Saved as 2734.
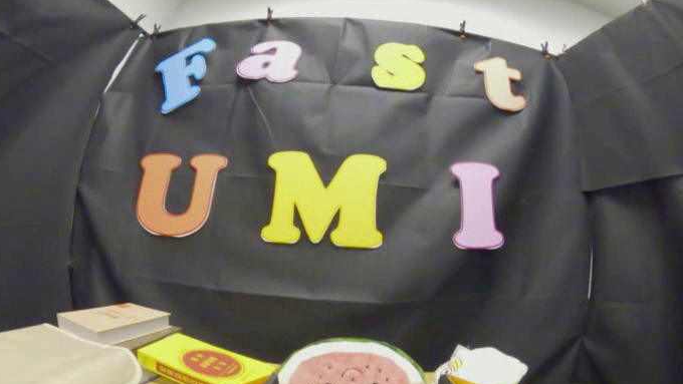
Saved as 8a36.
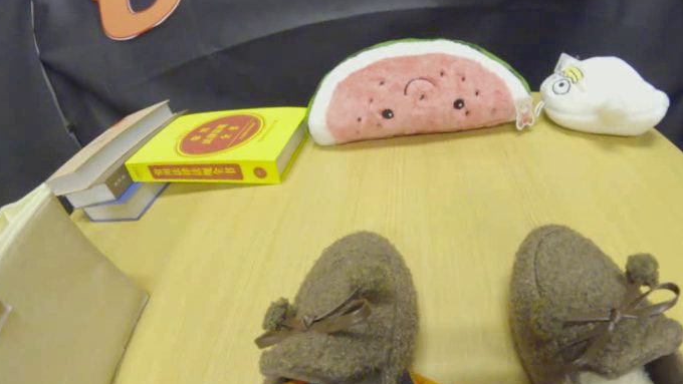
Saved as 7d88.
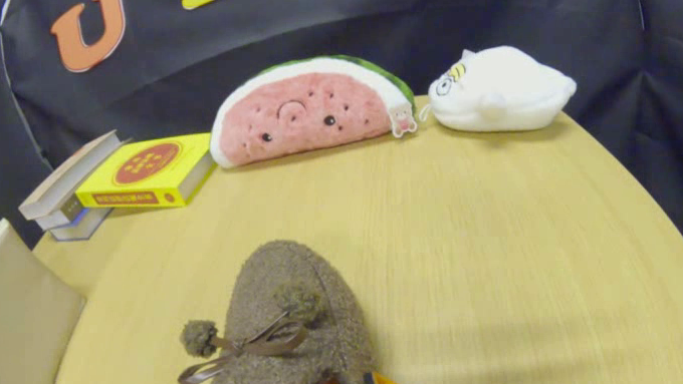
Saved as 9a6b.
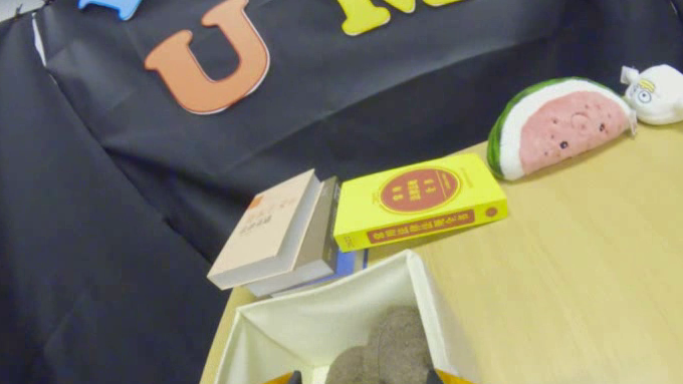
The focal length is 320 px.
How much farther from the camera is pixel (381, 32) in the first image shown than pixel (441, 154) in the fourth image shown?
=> 311 millimetres
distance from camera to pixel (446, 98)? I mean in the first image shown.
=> 1040 millimetres
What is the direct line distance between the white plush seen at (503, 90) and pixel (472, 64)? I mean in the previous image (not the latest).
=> 62 millimetres
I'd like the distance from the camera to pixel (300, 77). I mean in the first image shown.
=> 1078 millimetres
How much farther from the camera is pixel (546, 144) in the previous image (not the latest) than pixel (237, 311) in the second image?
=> 75 millimetres
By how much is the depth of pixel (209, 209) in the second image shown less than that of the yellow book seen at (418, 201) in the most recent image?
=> 80 millimetres
